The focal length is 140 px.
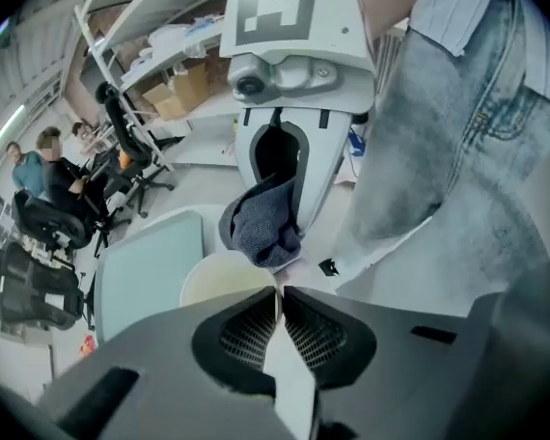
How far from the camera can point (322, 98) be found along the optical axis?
7.0 centimetres

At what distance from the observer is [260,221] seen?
103 millimetres

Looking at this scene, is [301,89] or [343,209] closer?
[301,89]

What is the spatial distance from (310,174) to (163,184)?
1.635m

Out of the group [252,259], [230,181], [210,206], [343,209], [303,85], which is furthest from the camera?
[230,181]

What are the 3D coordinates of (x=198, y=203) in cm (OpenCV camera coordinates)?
(-65.0, -14.1, 115.5)

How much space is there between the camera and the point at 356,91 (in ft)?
0.196

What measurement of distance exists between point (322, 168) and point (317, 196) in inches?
0.77

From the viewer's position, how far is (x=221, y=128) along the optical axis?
1.437m

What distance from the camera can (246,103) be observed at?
0.095 metres

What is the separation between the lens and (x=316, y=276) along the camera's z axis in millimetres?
167

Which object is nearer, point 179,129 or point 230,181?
point 230,181

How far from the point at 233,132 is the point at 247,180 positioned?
1544mm

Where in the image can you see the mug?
(221, 281)

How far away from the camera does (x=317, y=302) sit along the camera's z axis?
0.266 ft

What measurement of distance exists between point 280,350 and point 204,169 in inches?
61.37

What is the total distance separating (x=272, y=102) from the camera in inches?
3.41

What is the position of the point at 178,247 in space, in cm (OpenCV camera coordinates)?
(-16.0, 4.7, 21.8)
